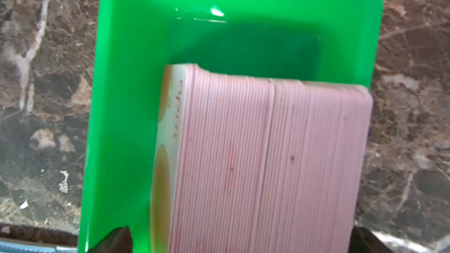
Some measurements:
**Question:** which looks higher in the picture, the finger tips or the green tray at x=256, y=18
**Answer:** the green tray at x=256, y=18

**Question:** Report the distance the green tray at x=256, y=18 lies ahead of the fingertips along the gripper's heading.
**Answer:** 5.5 cm

